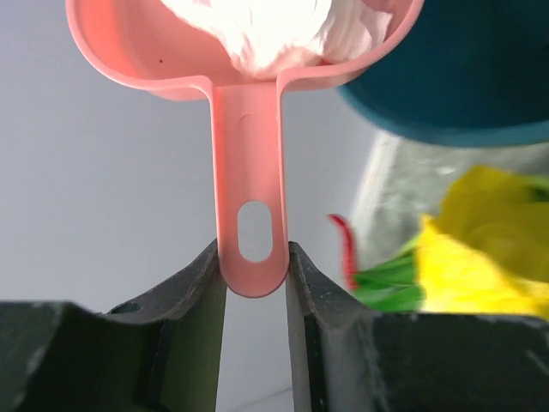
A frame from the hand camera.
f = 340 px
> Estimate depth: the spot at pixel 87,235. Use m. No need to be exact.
~0.38 m
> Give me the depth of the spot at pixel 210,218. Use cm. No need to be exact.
~45 cm
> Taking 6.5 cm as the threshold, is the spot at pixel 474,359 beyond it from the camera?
no
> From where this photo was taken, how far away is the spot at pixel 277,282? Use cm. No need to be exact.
~13 cm
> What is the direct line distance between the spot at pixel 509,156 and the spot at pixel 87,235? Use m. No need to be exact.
~0.48 m
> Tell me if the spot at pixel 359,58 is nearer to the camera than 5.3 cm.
no
